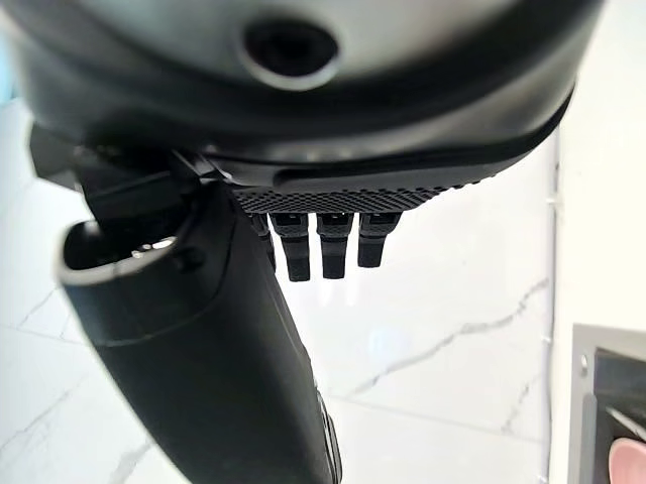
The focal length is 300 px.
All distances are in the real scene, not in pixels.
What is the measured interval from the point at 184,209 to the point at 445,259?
1.364ft

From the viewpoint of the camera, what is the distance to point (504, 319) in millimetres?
400

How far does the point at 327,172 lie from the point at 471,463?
1.582 feet

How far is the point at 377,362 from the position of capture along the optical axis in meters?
0.440

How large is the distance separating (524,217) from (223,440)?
44.8cm

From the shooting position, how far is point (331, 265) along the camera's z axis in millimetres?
178

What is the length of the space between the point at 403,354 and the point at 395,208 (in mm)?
371

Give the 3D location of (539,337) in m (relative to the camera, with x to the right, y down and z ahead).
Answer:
(0.275, 0.105, 0.387)

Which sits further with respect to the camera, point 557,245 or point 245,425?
point 557,245

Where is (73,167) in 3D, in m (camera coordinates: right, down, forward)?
(-0.041, -0.014, 0.050)

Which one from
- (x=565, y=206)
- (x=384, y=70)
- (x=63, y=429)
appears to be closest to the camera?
(x=384, y=70)

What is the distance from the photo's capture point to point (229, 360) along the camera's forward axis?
58 mm

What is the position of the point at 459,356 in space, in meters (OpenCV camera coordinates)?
(0.185, 0.138, 0.411)

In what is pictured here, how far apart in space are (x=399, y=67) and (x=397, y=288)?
0.411 meters

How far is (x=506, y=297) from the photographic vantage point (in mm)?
399

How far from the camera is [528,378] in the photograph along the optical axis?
389 mm

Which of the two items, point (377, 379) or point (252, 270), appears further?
point (377, 379)

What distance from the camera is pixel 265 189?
0.080 meters

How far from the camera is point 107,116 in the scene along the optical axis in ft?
0.155

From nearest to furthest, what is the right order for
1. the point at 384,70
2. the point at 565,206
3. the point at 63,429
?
the point at 384,70 < the point at 565,206 < the point at 63,429

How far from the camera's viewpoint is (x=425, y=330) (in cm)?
42.4

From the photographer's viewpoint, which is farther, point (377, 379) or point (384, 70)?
point (377, 379)

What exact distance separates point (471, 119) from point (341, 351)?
0.435m
